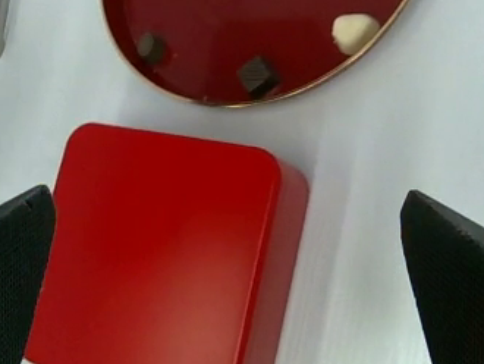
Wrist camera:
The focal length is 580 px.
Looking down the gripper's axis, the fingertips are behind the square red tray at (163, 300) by 3.1 in.
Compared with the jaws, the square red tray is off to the left.
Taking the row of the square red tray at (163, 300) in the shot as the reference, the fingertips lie above it.
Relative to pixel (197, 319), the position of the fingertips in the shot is higher.
